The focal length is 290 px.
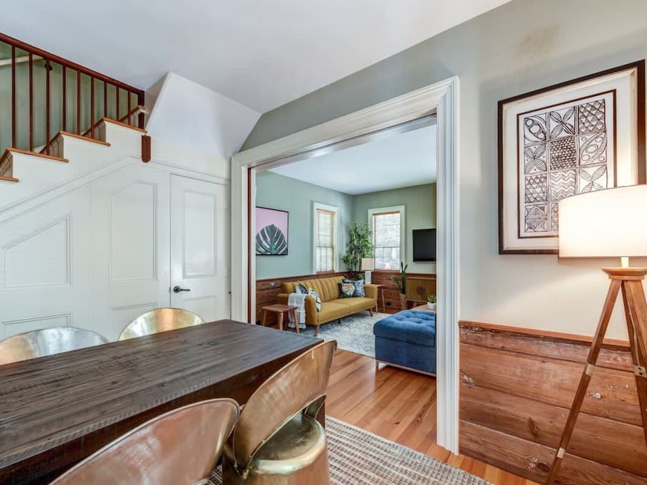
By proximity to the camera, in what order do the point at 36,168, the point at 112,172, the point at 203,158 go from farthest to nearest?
the point at 203,158, the point at 112,172, the point at 36,168

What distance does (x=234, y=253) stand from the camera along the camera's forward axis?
315cm

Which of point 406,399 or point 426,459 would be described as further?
point 406,399

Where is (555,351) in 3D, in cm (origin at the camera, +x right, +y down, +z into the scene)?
(114, 53, 142)

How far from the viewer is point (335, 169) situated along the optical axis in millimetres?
4823

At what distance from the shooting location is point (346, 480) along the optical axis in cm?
155

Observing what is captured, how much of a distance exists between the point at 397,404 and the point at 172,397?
1963mm

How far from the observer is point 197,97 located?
8.18 feet

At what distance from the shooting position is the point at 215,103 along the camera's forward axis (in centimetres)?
260

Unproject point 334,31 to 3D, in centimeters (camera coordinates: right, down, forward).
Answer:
(7, -132, 183)

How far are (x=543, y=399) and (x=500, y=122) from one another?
4.77ft

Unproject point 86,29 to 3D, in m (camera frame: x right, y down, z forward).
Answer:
(-1.48, -1.33, 1.83)

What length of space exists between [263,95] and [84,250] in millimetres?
1873

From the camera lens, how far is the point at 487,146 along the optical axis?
163 centimetres

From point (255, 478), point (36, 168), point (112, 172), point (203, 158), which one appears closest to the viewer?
point (255, 478)

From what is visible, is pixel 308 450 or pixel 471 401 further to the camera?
pixel 471 401

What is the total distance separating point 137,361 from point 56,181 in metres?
1.65

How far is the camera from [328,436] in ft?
6.31

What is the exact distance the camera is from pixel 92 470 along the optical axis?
1.74ft

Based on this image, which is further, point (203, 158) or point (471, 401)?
point (203, 158)

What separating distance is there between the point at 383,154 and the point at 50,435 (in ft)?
13.5

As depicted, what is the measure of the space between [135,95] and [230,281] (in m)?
1.97

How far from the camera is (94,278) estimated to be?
2.22m
